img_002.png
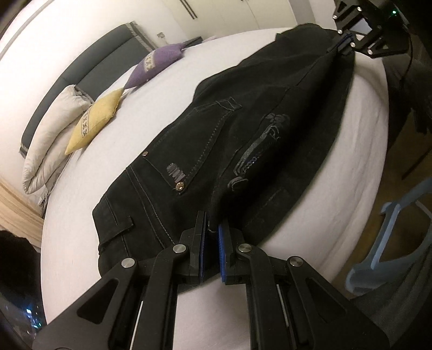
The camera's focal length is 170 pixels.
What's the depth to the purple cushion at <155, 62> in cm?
The purple cushion at <155, 62> has a depth from the camera of 84.1 centimetres.
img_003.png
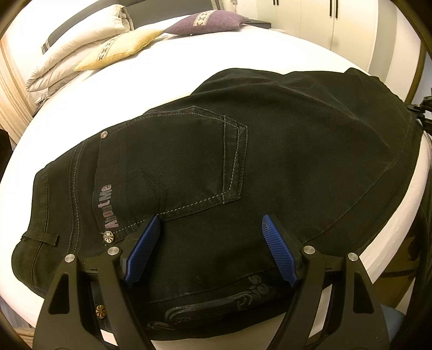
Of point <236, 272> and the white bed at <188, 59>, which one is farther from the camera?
Of the white bed at <188, 59> and point <236, 272>, the camera is farther from the white bed at <188, 59>.
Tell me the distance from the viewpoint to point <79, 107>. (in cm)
From where the picture was taken, point <79, 107> is about 36.8 centimetres away.
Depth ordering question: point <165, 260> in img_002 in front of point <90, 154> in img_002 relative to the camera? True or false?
True
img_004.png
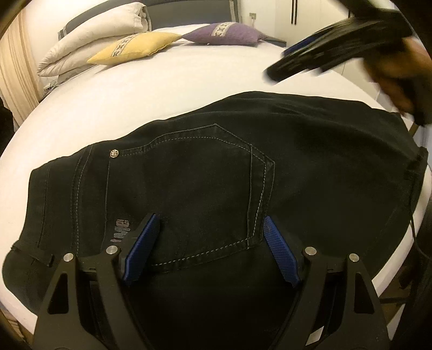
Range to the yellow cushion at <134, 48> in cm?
Relative to the camera, the yellow cushion at <134, 48> sits at a depth of 57.5 centimetres.
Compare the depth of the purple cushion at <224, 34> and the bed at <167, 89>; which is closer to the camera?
Of the purple cushion at <224, 34> and the bed at <167, 89>, the lower depth value goes to the bed.
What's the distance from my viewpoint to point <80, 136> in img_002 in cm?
The camera depth at point <80, 136> in img_002 is 76.0 centimetres.
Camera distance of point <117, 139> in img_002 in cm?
Point <117, 139> in img_002 sits 51.0 centimetres from the camera.
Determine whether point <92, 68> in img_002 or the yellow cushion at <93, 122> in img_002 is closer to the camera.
Between point <92, 68> in img_002 and the yellow cushion at <93, 122> in img_002, the lens is nearest to the yellow cushion at <93, 122> in img_002.
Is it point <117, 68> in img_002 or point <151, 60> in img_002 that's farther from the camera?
Measured from the camera, the farther of point <117, 68> in img_002 and point <151, 60> in img_002 is point <117, 68> in img_002.
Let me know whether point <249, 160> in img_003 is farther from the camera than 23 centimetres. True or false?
False
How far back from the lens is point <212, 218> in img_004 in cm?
Relative to the camera, point <212, 218> in img_004 sits at a depth of 12.0 centimetres.
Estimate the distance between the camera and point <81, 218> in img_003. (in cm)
Point <81, 218> in img_003 has a depth from the camera of 11.9 centimetres.
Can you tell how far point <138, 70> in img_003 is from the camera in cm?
The estimated depth of point <138, 70> in img_003 from the camera is 41.2 centimetres.
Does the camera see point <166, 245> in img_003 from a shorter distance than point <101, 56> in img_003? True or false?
True
